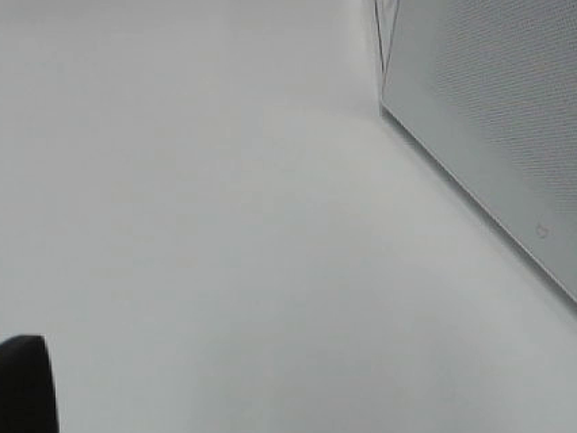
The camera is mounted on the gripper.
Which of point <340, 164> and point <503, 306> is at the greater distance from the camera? point <340, 164>
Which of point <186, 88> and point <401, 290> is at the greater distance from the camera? point <186, 88>
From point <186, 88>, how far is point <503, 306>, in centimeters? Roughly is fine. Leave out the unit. 29
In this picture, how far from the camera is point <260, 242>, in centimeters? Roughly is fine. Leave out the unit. 43
